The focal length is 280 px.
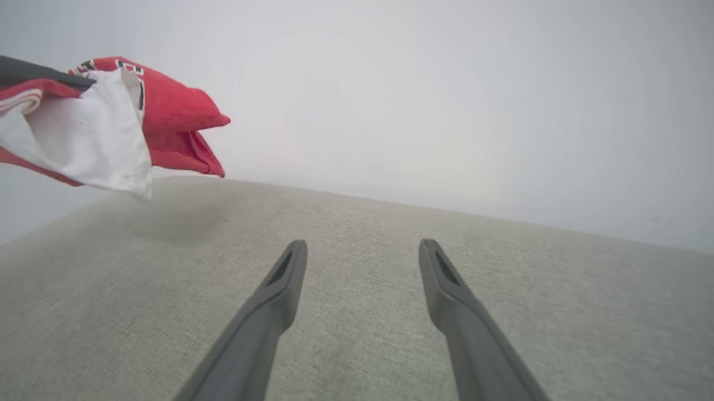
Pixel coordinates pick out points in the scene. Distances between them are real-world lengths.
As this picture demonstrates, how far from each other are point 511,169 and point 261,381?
0.463 meters

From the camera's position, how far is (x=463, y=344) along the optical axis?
68 millimetres

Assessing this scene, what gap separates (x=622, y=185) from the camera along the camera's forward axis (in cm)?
38.4

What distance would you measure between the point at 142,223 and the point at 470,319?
413mm

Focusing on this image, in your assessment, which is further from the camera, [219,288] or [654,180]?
[654,180]

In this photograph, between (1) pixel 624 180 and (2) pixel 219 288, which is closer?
(2) pixel 219 288

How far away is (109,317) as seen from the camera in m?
0.221

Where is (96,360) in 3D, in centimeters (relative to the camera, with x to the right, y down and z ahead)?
(-18.7, 11.6, 18.9)

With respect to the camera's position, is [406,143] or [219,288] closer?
[219,288]

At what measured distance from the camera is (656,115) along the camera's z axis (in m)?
0.333

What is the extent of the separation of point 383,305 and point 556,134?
0.364m

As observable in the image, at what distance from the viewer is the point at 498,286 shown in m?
0.222

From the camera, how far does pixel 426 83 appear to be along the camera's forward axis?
0.424m

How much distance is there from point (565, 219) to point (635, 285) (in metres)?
0.246

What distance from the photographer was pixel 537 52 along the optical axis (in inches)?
13.98

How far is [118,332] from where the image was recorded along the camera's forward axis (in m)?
0.207

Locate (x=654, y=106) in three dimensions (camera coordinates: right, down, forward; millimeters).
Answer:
(380, -118, 331)
